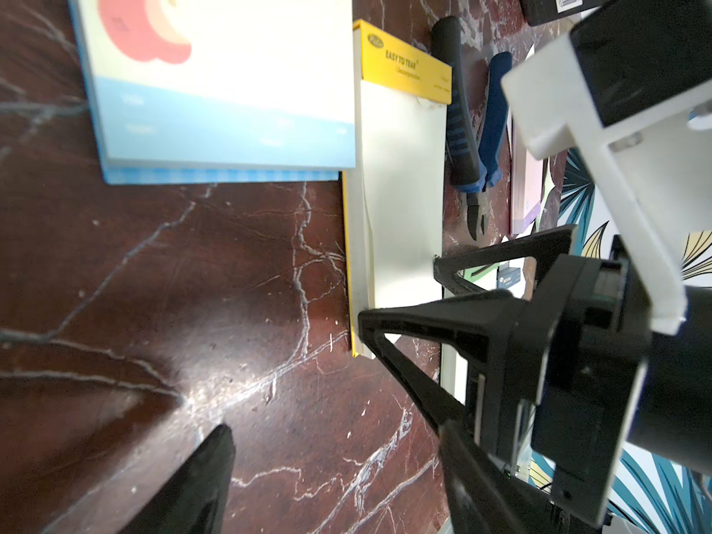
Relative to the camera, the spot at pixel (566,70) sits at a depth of 96mm.
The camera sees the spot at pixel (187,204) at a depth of 95mm.
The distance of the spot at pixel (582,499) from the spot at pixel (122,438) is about 146mm.
